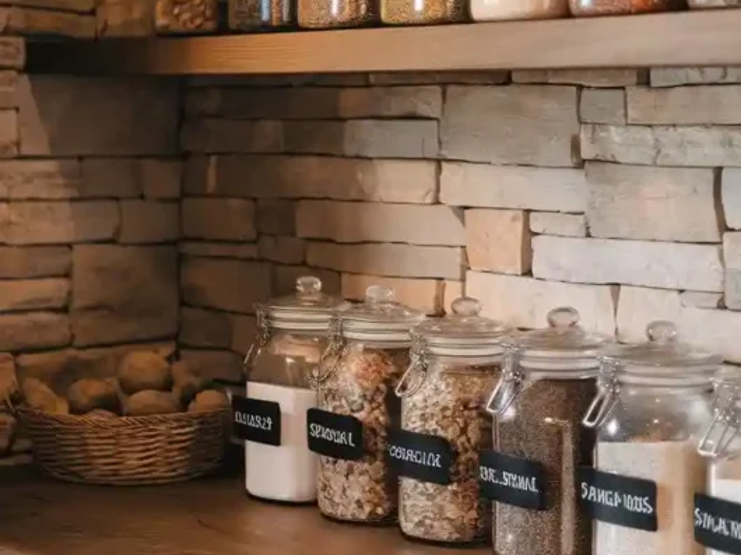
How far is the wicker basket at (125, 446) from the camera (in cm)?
188.3
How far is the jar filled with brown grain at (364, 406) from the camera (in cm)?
170.2
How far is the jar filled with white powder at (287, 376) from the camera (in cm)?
181.9
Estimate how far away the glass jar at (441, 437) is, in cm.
161.7
